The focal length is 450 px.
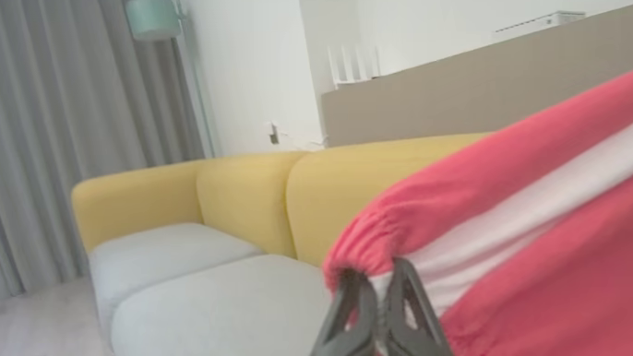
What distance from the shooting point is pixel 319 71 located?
75.69 inches

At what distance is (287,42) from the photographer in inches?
80.36

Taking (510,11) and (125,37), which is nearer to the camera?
(510,11)

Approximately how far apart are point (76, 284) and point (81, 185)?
0.854 meters

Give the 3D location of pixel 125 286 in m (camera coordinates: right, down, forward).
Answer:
(-0.613, 0.355, 1.513)

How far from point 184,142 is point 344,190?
2.588 m

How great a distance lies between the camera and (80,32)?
3.311 metres

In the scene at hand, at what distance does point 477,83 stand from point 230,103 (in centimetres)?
192.8

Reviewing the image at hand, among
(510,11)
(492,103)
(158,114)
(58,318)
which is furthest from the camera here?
(158,114)

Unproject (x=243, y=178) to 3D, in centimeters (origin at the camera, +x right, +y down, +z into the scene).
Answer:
(-30.0, 0.7, 195.5)

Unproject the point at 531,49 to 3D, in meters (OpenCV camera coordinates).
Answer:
(0.494, -0.297, 1.019)

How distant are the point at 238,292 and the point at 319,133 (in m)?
0.941

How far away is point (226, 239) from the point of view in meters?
1.987

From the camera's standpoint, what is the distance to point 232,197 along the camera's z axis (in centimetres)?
210.9

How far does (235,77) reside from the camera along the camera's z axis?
8.781 ft

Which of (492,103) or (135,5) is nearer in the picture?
(492,103)

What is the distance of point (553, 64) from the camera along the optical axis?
975 millimetres

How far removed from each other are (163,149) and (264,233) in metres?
1.992

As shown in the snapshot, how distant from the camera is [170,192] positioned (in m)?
2.644

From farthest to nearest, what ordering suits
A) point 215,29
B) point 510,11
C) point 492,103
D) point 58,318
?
point 215,29 → point 58,318 → point 510,11 → point 492,103

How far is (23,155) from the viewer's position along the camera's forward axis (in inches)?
123.41

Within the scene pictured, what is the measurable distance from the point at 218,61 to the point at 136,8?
58.4 centimetres

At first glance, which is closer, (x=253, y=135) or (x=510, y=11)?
(x=510, y=11)
